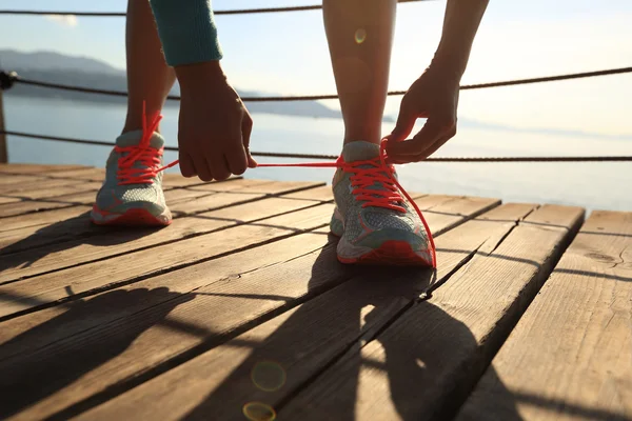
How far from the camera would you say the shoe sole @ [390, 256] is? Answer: 29.4 inches
